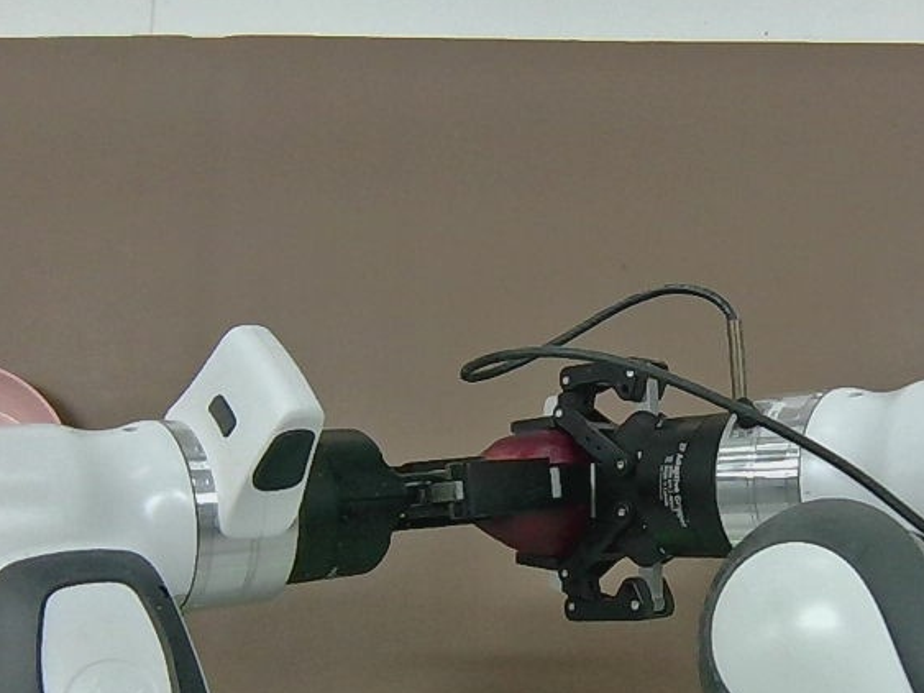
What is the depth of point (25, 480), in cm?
44.4
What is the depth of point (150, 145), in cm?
91.7
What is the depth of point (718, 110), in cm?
92.6
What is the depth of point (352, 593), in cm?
86.5
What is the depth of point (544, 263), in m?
0.902
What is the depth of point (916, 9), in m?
0.940
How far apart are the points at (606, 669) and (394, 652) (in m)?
0.162
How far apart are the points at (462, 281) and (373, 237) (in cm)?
8.0
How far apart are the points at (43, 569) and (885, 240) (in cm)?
68.9
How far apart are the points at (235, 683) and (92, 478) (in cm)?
43.0
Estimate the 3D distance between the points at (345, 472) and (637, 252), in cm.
42.7
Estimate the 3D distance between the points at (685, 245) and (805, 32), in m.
0.214
